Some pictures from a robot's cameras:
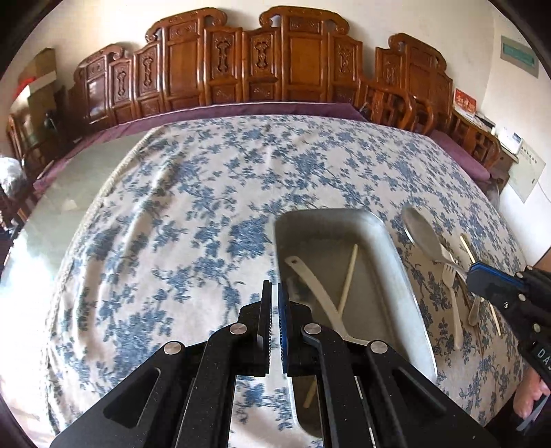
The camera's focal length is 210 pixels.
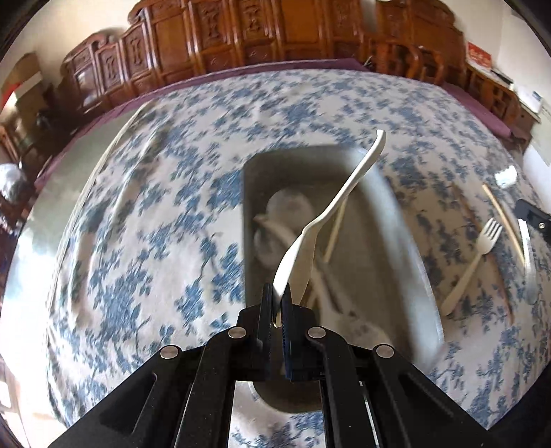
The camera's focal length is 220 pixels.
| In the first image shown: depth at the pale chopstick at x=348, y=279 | 226 mm. |
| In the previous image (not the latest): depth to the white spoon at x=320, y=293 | 193 mm. |
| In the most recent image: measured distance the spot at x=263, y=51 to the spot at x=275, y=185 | 1128 mm. |
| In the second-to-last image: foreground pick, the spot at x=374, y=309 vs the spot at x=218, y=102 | The spot at x=374, y=309. |
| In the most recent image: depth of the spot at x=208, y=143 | 317 mm. |
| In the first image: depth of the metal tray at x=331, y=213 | 226 mm. |
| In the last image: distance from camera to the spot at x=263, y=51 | 913 mm. |
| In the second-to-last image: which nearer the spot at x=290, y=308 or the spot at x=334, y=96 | The spot at x=290, y=308. |
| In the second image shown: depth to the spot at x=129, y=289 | 191 mm. |
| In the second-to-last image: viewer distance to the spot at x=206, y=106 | 991 mm. |
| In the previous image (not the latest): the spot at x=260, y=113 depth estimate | 891 mm. |
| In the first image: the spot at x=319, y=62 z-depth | 899 mm. |
